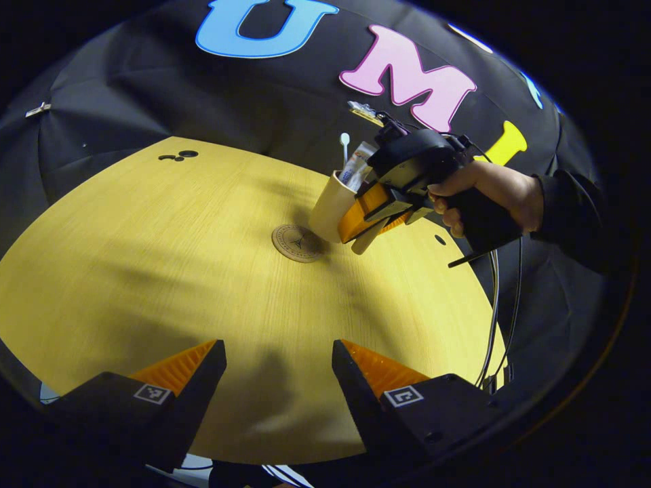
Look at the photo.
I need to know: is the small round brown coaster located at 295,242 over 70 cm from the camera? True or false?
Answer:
false
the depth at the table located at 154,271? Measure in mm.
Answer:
202
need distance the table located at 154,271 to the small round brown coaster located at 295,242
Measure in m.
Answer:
0.228
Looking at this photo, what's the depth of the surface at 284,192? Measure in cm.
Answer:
48.2
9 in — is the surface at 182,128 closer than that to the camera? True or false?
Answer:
false
